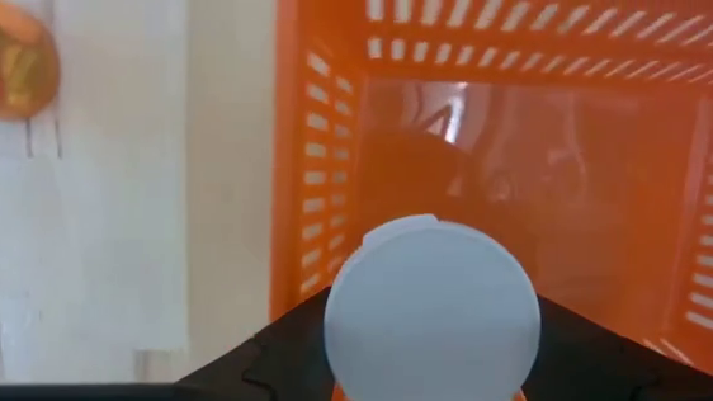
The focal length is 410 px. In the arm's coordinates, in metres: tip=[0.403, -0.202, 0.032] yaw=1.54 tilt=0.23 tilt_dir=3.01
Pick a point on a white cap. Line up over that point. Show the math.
White cap: at (431, 317)
Going straight down, the gripper lands at: (425, 302)
Error right in the image ~ -0.001 m
Error up in the image ~ 0.004 m
Image right, in the arm's axes = (cos(yaw), sin(yaw)) = (cos(1.54), sin(1.54)) = (0.031, 1.000)
Image up, in the arm's axes = (-sin(yaw), cos(yaw)) = (-1.000, 0.031)
Move = error right * image right + error up * image up = -0.001 * (0.031, 1.000) + 0.004 * (-1.000, 0.031) = (-0.004, -0.001) m
Target = tip + move = (0.403, -0.202) + (-0.004, -0.001) = (0.399, -0.203) m
Distance to move = sqrt((-0.004)**2 + (-0.001)**2) = 0.004 m
Lined up already (within 0.02 m)? 0.004 < 0.02, so yes
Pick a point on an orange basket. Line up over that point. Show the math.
Orange basket: at (565, 122)
Going straight down, the gripper lands at: (425, 302)
Error right in the image ~ 0.052 m
Error up in the image ~ 0.053 m
Image right, in the arm's axes = (cos(yaw), sin(yaw)) = (cos(1.54), sin(1.54)) = (0.031, 1.000)
Image up, in the arm's axes = (-sin(yaw), cos(yaw)) = (-1.000, 0.031)
Move = error right * image right + error up * image up = 0.052 * (0.031, 1.000) + 0.053 * (-1.000, 0.031) = (-0.051, 0.054) m
Target = tip + move = (0.403, -0.202) + (-0.051, 0.054) = (0.352, -0.148) m
Distance to move = sqrt((-0.051)**2 + 0.054**2) = 0.074 m
Lined up already (within 0.02 m)? 0.074 >= 0.02, so no
